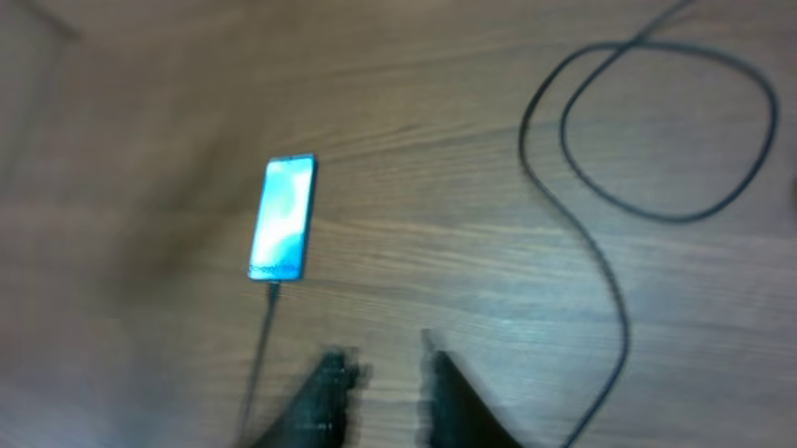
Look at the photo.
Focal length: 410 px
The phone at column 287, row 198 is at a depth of 20.1 inches.
